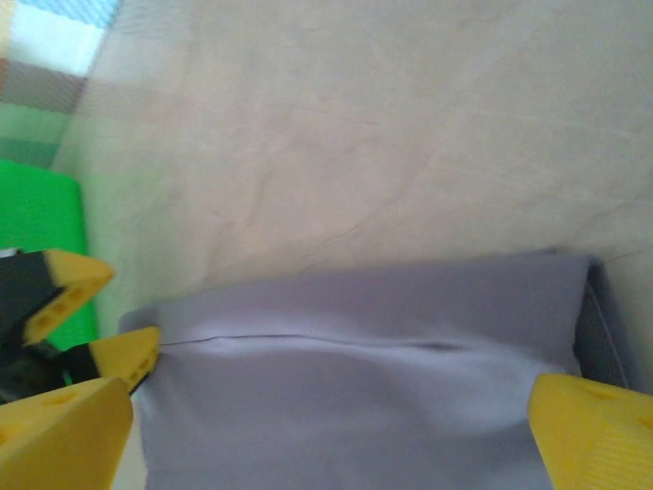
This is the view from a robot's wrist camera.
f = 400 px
Q1. So which is further, the spot at pixel (305, 109) or the spot at pixel (233, 69)?
A1. spot at pixel (233, 69)

Q2. Estimate the distance between the camera and the spot at pixel (265, 366). Report lengths in millimeters. Digits only.
A2. 246

Q3. Which sits further from the lens, the spot at pixel (352, 368) or the spot at pixel (268, 79)?
A3. spot at pixel (268, 79)

Q4. Now find how far the spot at pixel (352, 368) is from the spot at pixel (291, 39). Report lengths in millimeters. Digits only.
A4. 174

Q5. Estimate the distance between the camera and the spot at pixel (291, 39). Report lengths in millimeters. Digits only.
A5. 214

Q6. Depth reading at the spot at pixel (165, 90)? Report lengths in millimeters. Digits only.
A6. 328

